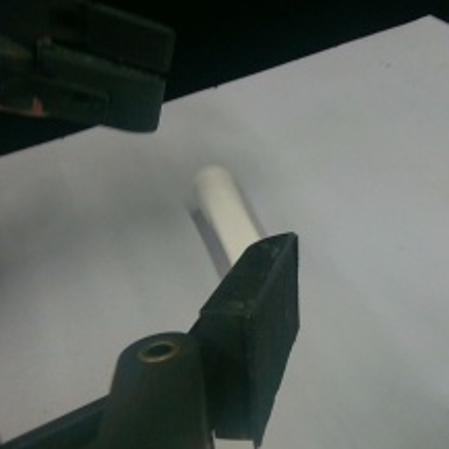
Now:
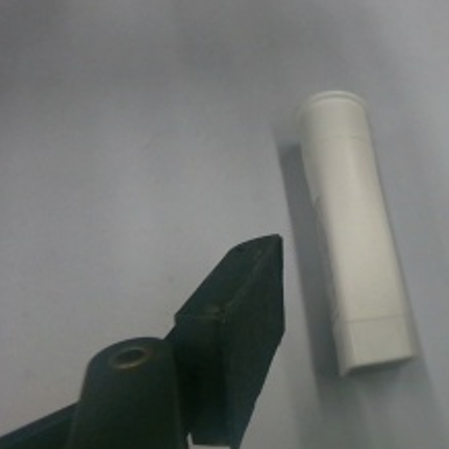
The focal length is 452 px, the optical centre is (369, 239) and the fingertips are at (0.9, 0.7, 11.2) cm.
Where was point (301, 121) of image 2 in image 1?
[194, 188]
